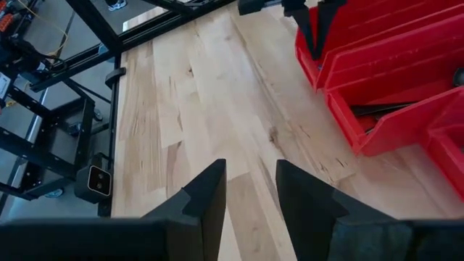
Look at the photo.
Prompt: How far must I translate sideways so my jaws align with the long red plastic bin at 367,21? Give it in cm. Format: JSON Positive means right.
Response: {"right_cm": 19.9}

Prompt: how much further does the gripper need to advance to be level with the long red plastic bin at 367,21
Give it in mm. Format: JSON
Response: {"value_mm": 299}

